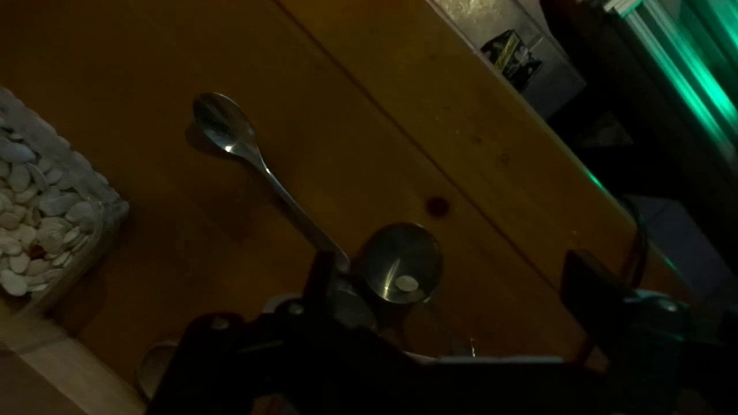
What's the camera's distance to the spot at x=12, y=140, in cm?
About 29.0 cm
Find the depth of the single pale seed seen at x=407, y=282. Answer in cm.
About 32.2 cm
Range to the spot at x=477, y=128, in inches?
About 12.9 in
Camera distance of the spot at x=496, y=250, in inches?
About 13.4 in
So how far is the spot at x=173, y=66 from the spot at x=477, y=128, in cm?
About 23.6 cm
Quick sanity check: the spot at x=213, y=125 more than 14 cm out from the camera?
Yes
